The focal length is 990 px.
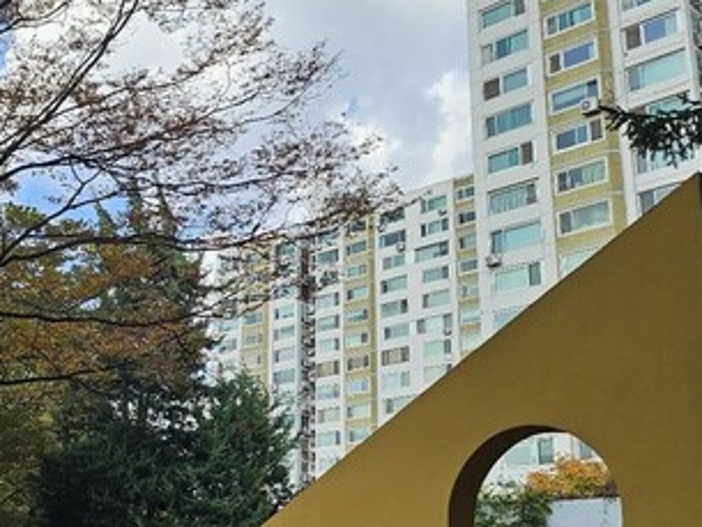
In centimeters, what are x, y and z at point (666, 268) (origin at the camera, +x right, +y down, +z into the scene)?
(126, 2, 437)

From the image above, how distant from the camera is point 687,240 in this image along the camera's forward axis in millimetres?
4306

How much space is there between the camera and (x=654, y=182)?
33.5 m

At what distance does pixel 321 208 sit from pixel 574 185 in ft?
86.7

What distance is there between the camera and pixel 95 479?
69.0 ft

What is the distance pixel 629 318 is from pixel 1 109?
23.7 feet

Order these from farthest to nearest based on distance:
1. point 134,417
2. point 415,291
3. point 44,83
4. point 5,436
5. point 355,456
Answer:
point 415,291
point 134,417
point 5,436
point 44,83
point 355,456

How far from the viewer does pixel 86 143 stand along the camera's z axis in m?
9.62

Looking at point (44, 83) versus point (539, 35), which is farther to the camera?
point (539, 35)

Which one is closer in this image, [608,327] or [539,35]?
[608,327]

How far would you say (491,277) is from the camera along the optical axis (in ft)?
121

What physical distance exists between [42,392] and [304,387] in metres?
51.5

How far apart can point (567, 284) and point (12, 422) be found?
48.9ft

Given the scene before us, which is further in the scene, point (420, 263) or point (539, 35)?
point (420, 263)

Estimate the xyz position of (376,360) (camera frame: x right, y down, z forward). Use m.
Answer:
(1.34, 5.74, 60.24)

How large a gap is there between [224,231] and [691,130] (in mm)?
4420

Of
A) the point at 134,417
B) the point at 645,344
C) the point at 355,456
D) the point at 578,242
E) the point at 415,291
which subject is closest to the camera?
the point at 645,344

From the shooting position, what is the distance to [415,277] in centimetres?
5719

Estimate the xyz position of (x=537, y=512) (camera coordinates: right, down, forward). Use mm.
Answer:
(1853, 2543, 10687)

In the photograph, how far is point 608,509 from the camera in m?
10.6

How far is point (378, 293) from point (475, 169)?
71.2ft

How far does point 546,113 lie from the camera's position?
36617 millimetres

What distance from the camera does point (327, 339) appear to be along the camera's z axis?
65671 mm
